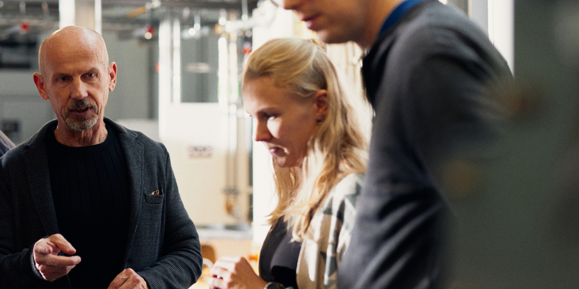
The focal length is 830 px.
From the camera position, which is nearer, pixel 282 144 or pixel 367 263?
pixel 367 263

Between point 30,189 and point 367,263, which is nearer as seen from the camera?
point 367,263

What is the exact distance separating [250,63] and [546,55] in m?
0.91

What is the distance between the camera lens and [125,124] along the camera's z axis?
923 cm

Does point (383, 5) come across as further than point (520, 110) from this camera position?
Yes

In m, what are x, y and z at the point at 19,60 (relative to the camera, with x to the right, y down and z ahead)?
(-4.17, -1.30, 12.56)

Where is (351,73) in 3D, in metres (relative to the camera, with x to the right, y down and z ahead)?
(0.26, -0.30, 3.52)

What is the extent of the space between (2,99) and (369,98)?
11.9 metres

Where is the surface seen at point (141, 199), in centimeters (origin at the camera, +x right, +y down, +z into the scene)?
(-35, 13, 194)

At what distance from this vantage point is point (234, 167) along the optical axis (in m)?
8.07

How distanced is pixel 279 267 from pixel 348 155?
0.21 meters

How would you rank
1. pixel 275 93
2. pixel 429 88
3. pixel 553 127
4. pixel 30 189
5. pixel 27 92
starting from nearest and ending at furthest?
pixel 553 127, pixel 429 88, pixel 275 93, pixel 30 189, pixel 27 92

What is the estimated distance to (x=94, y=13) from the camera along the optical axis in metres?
6.84

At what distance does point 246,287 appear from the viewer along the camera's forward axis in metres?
1.36

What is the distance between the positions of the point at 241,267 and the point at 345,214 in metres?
0.26

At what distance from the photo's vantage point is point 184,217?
210 cm

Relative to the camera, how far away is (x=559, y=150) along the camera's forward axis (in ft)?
1.83

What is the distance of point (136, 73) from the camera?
38.4 feet

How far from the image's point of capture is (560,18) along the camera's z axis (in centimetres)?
56

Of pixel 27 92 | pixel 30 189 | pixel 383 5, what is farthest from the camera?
pixel 27 92

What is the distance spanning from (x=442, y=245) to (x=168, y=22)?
8.30 m

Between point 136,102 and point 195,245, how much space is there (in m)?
9.87

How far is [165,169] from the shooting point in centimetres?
207
